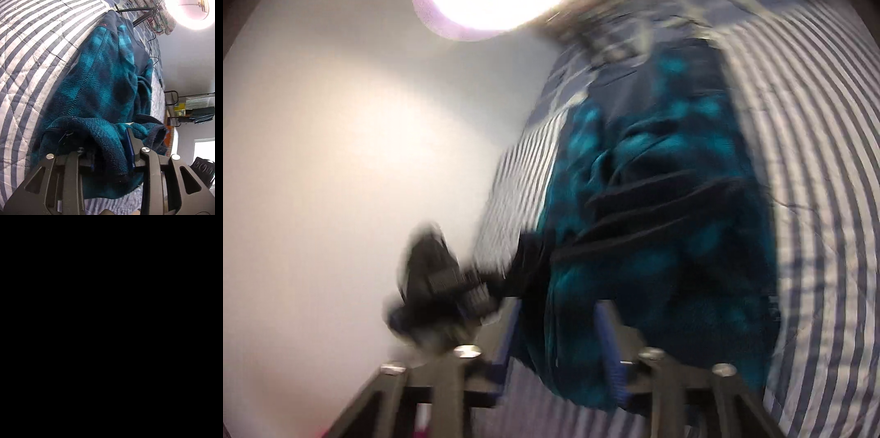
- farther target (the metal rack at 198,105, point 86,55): The metal rack at 198,105
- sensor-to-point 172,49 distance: 114.3 cm
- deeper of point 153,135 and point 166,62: Point 166,62
